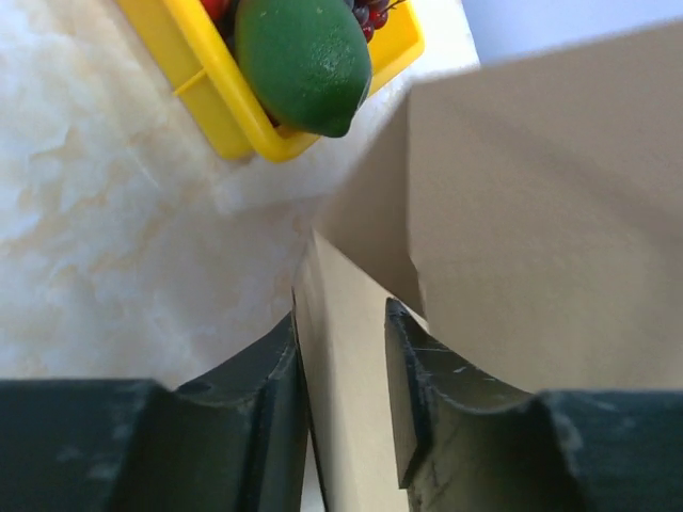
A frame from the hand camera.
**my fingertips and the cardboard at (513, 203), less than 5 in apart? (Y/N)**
Y

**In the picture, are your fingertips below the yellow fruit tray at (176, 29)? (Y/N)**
Y.

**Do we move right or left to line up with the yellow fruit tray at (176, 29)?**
left

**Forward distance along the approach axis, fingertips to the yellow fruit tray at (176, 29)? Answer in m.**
0.151 m or so.

